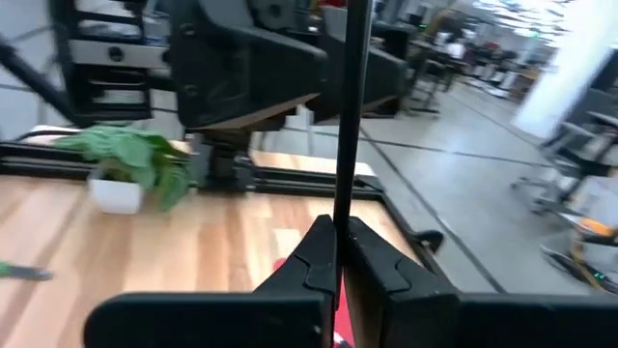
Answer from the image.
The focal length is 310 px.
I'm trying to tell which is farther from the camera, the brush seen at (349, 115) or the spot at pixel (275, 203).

the spot at pixel (275, 203)

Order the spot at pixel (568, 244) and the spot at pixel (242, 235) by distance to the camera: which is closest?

the spot at pixel (242, 235)

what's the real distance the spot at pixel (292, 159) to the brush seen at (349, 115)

72.2 cm

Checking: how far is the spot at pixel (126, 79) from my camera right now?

14.7 cm

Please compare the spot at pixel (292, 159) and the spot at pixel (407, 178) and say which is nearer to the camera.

the spot at pixel (292, 159)

